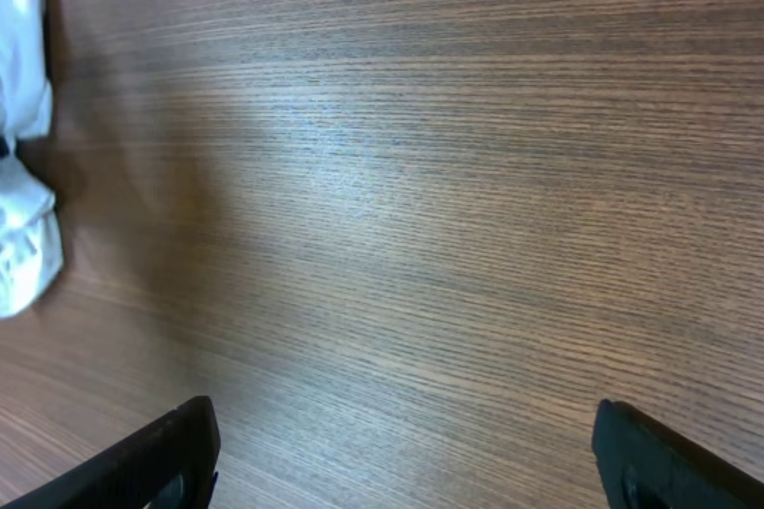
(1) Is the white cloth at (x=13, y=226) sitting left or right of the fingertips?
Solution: left
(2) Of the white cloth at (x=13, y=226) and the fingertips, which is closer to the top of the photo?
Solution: the white cloth at (x=13, y=226)
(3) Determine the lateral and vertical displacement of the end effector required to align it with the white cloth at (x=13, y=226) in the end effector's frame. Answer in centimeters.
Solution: left 28 and down 4
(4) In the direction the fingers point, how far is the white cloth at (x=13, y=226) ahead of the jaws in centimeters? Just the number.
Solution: 22
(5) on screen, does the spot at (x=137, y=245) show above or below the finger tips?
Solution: above
